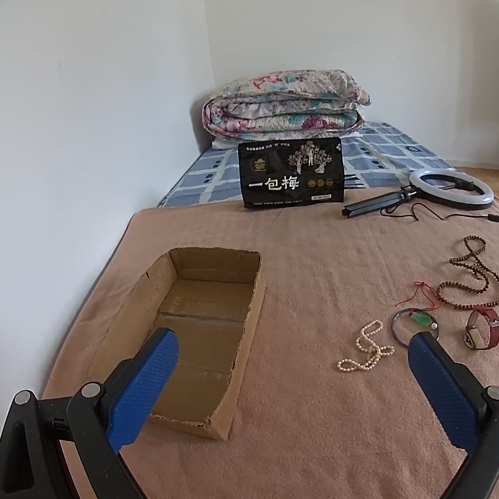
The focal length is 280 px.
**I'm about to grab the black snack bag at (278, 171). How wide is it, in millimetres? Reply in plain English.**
In reality, the black snack bag at (278, 171) is 151 mm wide.

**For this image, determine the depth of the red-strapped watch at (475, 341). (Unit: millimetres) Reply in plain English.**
From where the picture was taken, the red-strapped watch at (475, 341) is about 300 mm away.

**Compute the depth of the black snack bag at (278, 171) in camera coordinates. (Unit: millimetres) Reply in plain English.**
The camera sees the black snack bag at (278, 171) at a depth of 609 mm.

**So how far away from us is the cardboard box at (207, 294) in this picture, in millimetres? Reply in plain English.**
The cardboard box at (207, 294) lies at roughly 417 mm from the camera.

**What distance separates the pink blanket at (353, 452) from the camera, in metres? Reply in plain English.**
The pink blanket at (353, 452) is at a depth of 0.224 m.

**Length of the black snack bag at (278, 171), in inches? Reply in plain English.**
Measured along its longest side, the black snack bag at (278, 171) is about 9.3 in.

